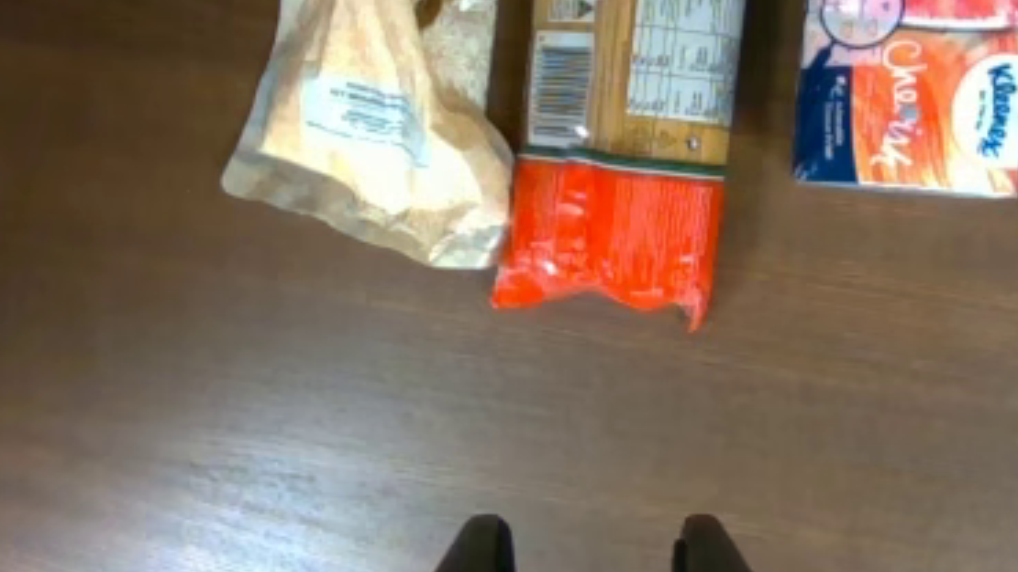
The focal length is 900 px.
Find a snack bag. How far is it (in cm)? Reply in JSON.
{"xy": [639, 9], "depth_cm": 32.8}
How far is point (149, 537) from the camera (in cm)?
44.1
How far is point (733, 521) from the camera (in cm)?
37.8
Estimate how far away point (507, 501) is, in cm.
39.8
